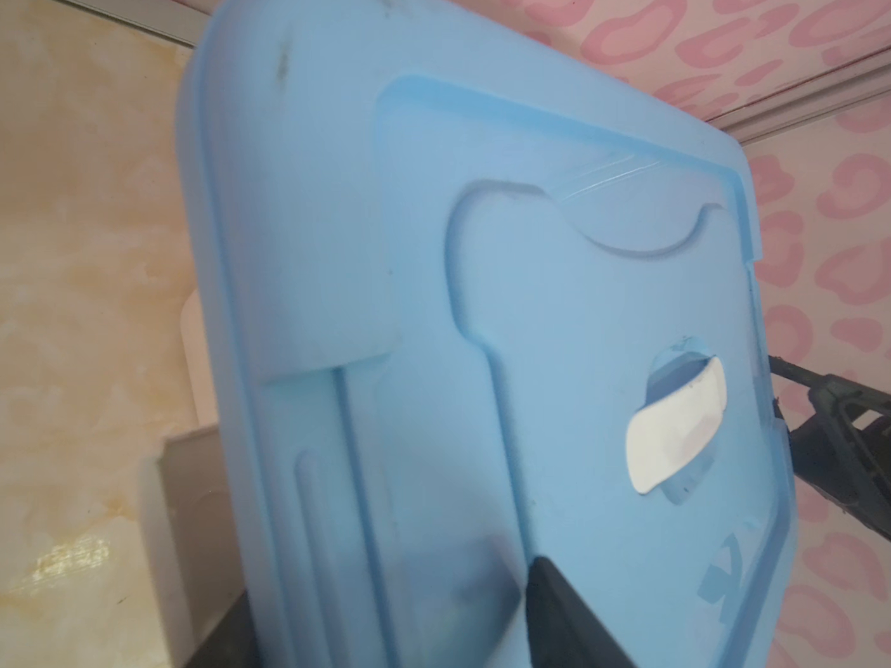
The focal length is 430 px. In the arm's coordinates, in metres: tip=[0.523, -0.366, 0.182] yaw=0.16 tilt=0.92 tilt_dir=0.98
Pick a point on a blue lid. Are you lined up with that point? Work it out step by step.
Blue lid: pixel (475, 234)
Where the gripper would land, going straight down: (402, 584)
Offset right in the picture ≈ 0.007 m
Offset up in the picture ≈ 0.073 m
Picture right, in the arm's axes = (cos(yaw), sin(yaw)) = (cos(0.16), sin(0.16)) = (0.987, 0.159)
Picture up, in the arm's axes = (-sin(yaw), cos(yaw)) = (-0.159, 0.987)
Move = offset right × picture right + offset up × picture up = 0.007 × (0.987, 0.159) + 0.073 × (-0.159, 0.987) = (-0.005, 0.073) m
Target = tip + move = (0.523, -0.366) + (-0.005, 0.073) = (0.518, -0.293) m
Distance to move = √((-0.005)² + 0.073²) = 0.073 m
Lined up (within 0.02 m)? 0.073 ≥ 0.02, so no
